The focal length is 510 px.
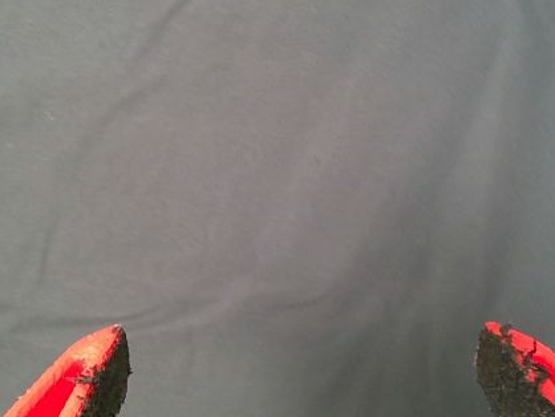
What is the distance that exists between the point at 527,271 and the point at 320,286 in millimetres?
85

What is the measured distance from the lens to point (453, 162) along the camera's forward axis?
0.681 ft

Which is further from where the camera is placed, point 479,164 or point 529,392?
point 479,164

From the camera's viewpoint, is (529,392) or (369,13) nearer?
(529,392)

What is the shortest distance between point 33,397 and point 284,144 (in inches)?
6.13

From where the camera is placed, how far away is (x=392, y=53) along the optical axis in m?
0.204

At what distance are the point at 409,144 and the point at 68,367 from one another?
0.164m

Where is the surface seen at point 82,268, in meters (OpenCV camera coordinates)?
(-0.087, 0.027, 0.225)

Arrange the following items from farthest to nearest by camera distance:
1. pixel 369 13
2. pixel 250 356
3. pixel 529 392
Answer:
pixel 250 356 → pixel 369 13 → pixel 529 392

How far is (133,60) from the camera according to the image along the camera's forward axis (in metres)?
0.211

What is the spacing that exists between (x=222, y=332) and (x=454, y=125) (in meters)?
0.130

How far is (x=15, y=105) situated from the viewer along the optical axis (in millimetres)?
217

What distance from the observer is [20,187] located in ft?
0.729

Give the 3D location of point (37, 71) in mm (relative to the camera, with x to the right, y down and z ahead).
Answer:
(-102, -59, 215)

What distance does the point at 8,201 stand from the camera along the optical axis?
0.733 ft

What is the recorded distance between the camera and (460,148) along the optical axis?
0.207 metres

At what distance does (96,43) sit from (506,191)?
0.585 feet

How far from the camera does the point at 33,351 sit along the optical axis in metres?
0.232

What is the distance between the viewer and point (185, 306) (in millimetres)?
224

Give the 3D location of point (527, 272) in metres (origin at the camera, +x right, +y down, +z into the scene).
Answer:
(0.102, 0.026, 0.211)

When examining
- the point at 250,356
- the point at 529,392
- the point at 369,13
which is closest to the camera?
the point at 529,392

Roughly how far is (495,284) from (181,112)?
14.8cm
